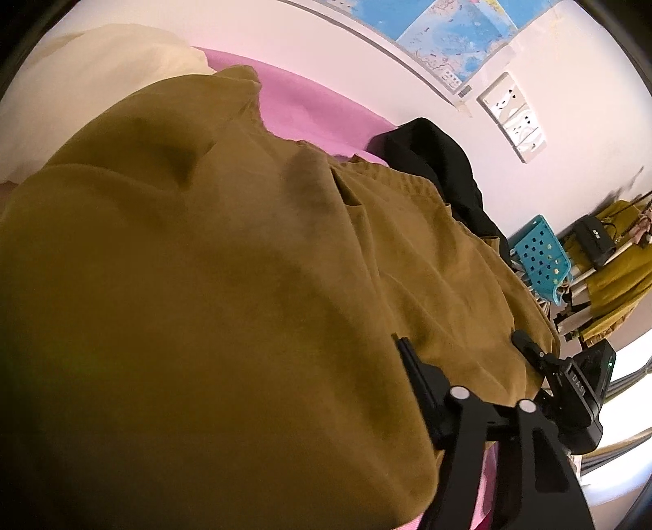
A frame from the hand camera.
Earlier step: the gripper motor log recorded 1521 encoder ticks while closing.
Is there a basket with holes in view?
Yes, a basket with holes is in view.
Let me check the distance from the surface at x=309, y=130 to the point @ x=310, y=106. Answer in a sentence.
The distance is about 3.3 centimetres.
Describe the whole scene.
A large brown cloth fills much of the view, with pink and cream fabric behind it and a black gripper at the lower right. A white wall behind holds a map-like poster and an outlet panel. On the right are a blue basket, some hanging items and a bright area with curtains.
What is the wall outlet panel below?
The map-like poster
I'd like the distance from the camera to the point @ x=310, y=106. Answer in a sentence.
I'd estimate 26.3 centimetres.
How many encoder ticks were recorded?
The log recorded 1521 encoder ticks.
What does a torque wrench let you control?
How tightly a fastener is turned
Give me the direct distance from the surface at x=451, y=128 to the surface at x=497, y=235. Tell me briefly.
Around 20.2 centimetres, point to point.
